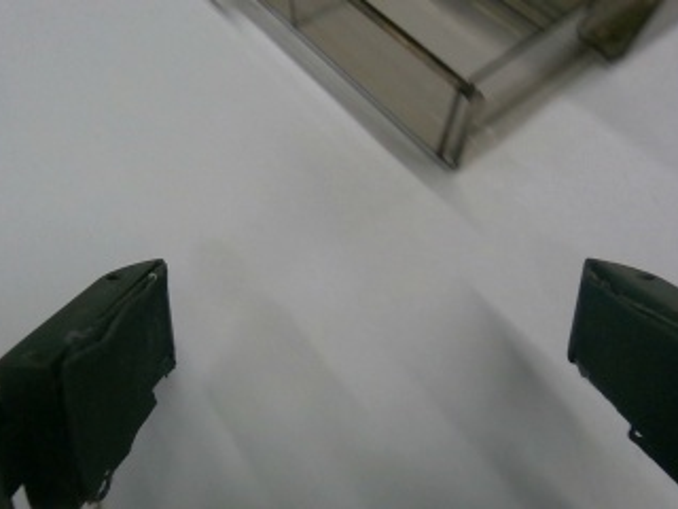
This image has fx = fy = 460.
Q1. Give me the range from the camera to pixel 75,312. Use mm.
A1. Approximately 68mm

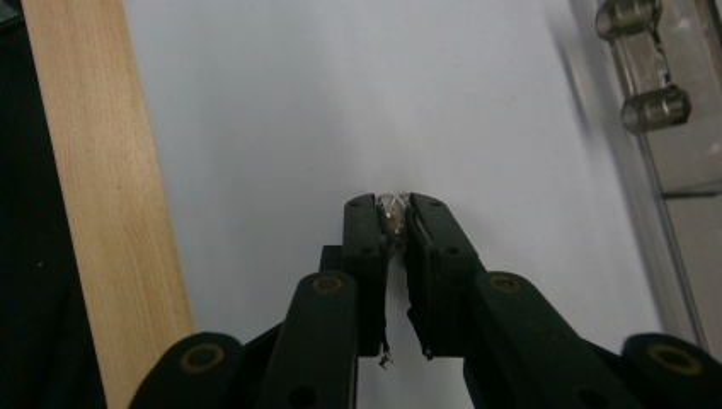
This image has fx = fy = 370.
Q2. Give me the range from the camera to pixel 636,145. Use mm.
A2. Approximately 107mm

